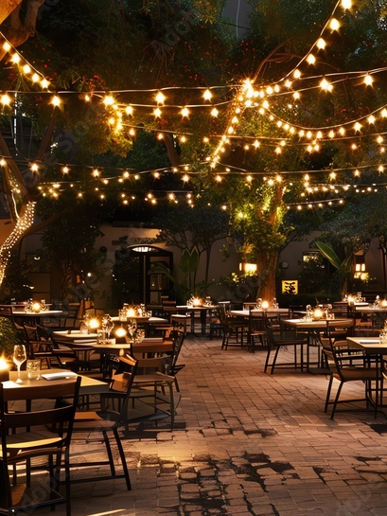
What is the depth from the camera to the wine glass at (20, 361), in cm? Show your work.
Edge pixels: (17, 344), (19, 379)
True span across the line of sight ≈ 25.4 cm
Span in pixels = √((19 - 17)² + (379 - 344)²) = 35 px
Focal length ≈ 770 px
Depth = focal length × true span / span in pixels = 770 × 25.4 / 35 = 558.8 cm
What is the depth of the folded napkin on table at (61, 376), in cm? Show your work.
Edge pixels: (40, 377), (76, 374)
True span across the line of sight ≈ 24.5 cm
Span in pixels = √((76 - 40)² + (377 - 374)²) = 36 px
Depth = focal length × true span / span in pixels = 770 × 24.5 / 36 = 524.0 cm
